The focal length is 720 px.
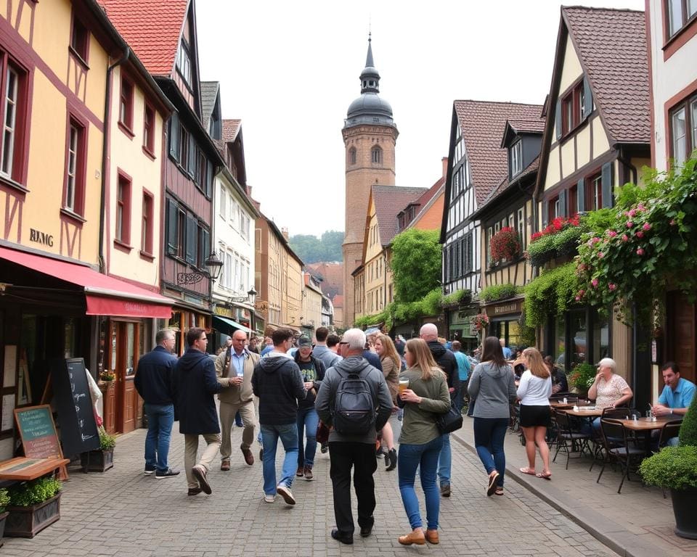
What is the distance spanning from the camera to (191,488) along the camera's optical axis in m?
8.27

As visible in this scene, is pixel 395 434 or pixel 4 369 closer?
pixel 4 369

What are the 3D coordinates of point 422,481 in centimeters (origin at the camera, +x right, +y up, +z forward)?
(68, -184, 654)

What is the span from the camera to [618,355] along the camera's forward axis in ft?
48.3

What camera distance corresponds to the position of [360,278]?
244 feet

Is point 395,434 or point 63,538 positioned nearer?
point 63,538

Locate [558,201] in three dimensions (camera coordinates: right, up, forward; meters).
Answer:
(5.53, 2.02, 18.95)

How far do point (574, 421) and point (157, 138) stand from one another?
11993 millimetres

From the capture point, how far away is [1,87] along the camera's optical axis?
363 inches

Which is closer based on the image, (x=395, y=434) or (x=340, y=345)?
(x=340, y=345)

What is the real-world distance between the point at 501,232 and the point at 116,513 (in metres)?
17.2

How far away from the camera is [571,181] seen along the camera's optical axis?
1791 cm

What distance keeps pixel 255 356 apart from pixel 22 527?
5137 mm

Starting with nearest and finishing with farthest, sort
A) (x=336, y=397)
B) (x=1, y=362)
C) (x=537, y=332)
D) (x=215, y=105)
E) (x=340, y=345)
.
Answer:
(x=336, y=397) < (x=340, y=345) < (x=1, y=362) < (x=537, y=332) < (x=215, y=105)

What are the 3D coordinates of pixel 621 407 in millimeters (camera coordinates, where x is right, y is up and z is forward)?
(3871, -1835, 10195)

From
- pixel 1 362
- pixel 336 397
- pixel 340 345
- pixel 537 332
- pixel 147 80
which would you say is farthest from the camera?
pixel 537 332

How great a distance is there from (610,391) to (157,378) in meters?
6.50

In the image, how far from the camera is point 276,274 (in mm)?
55719

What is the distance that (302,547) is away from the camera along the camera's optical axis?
6.21m

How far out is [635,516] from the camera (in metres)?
7.23

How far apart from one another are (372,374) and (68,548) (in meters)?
3.02

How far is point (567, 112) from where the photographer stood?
1834 centimetres

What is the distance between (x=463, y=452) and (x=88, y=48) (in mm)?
9530
